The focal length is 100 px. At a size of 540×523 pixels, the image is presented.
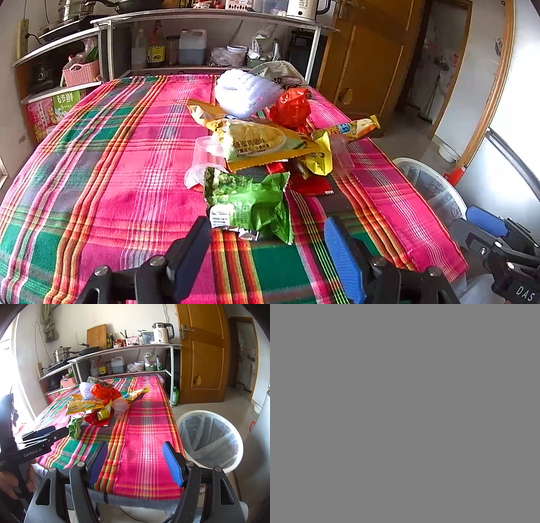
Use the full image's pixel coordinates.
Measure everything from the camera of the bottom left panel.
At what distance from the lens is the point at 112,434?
0.225m

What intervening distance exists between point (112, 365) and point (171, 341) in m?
0.859

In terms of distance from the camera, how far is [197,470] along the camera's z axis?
62mm

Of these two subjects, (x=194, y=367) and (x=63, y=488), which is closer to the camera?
(x=63, y=488)

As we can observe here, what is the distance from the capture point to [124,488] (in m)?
0.122

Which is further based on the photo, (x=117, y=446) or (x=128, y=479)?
(x=117, y=446)

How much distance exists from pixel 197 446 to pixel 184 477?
401mm

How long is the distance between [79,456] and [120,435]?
10.0cm

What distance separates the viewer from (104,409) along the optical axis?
0.260 meters

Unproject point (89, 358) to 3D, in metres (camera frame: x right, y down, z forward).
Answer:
(-0.626, -0.832, 1.188)

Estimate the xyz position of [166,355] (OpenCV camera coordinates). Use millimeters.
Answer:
(418, -798, 1131)

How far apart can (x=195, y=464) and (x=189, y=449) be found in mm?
382

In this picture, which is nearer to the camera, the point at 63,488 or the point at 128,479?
the point at 63,488

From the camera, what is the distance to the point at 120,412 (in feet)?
0.901

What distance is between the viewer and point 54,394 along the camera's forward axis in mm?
1130

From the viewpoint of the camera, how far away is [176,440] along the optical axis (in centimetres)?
19.1

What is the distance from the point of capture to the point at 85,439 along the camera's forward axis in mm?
219
